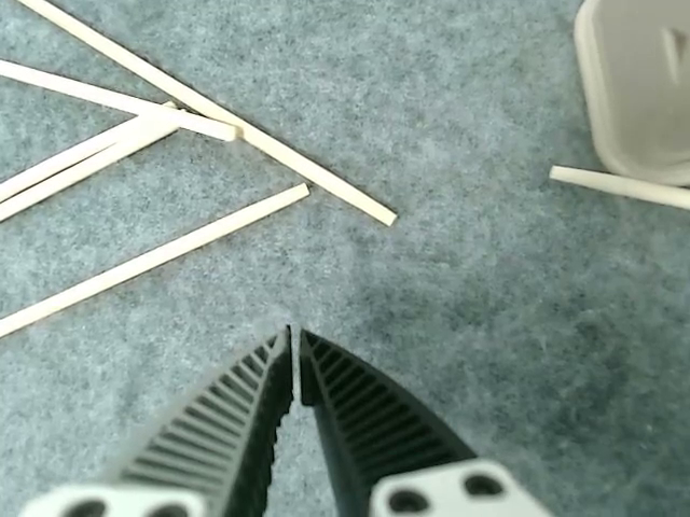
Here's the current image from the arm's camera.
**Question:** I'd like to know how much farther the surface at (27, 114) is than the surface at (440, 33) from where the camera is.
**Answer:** By about 3.1 cm.

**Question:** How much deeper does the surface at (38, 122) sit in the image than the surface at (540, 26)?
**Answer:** 3.6 cm, approximately.

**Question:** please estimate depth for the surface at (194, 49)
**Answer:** It's about 19.3 cm away.

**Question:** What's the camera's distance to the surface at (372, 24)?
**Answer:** It's roughly 18.1 cm from the lens.

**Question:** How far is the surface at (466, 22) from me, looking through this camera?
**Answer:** It's roughly 17.4 cm from the lens.

